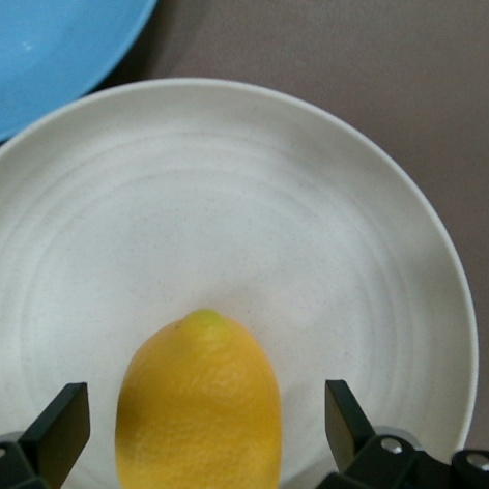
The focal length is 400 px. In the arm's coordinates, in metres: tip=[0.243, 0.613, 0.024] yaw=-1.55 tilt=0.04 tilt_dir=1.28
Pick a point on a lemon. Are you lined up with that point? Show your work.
Lemon: pixel (200, 421)
Spot straight below the gripper: (207, 387)
Offset right in the picture ≈ 0.001 m
Offset up in the picture ≈ 0.004 m
Picture right, in the arm's axes = (cos(yaw), sin(yaw)) = (cos(-1.55), sin(-1.55)) = (0.021, -1.000)
Picture up, in the arm's axes = (-sin(yaw), cos(yaw)) = (1.000, 0.021)
Move = offset right × picture right + offset up × picture up = 0.001 × (0.021, -1.000) + 0.004 × (1.000, 0.021) = (0.004, -0.001) m
Goal = tip + move = (0.243, 0.613) + (0.004, -0.001) = (0.247, 0.612) m
Distance to move = √(0.004² + (-0.001)²) = 0.004 m
Lined up (within 0.02 m)? 0.004 < 0.02, so yes
